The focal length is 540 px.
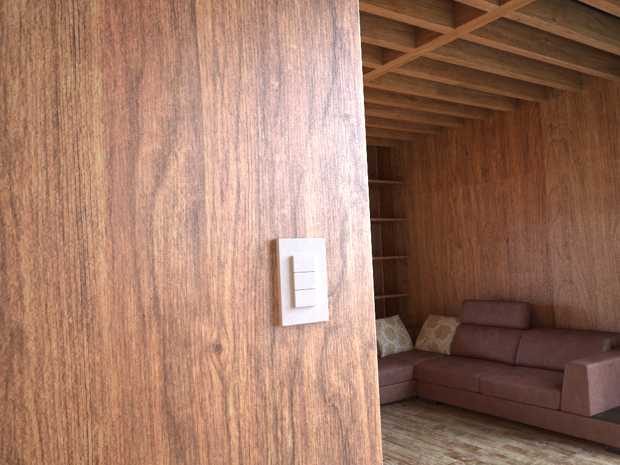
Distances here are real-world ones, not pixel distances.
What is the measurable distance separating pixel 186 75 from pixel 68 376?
403 mm

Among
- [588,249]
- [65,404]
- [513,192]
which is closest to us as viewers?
[65,404]

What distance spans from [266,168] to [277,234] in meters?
0.10

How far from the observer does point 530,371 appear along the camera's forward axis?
3686 mm

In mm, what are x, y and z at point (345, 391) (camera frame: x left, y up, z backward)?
(-41, -239, -822)

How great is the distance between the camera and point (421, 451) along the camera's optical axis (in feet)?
10.3

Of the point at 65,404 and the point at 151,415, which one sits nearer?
the point at 65,404

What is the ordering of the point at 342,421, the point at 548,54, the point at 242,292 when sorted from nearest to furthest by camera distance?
the point at 242,292 < the point at 342,421 < the point at 548,54

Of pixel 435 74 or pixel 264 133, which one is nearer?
pixel 264 133

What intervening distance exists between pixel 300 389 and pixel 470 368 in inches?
134

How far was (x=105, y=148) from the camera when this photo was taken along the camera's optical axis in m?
0.65

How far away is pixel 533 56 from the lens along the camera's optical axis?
10.4ft

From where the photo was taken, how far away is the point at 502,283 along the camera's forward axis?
14.8 ft

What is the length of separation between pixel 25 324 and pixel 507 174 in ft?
14.2

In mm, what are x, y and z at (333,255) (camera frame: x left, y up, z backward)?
(-23, -30, -828)

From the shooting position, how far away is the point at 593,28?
117 inches

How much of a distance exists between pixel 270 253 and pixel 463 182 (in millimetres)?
4331

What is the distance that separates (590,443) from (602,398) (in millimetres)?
273

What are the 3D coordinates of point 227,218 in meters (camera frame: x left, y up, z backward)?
(0.12, 0.02, -0.73)

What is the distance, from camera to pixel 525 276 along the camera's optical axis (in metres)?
4.32

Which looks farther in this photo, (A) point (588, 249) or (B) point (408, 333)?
(B) point (408, 333)

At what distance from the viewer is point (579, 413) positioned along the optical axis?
10.3 feet

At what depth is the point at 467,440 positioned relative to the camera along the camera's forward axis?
330 centimetres
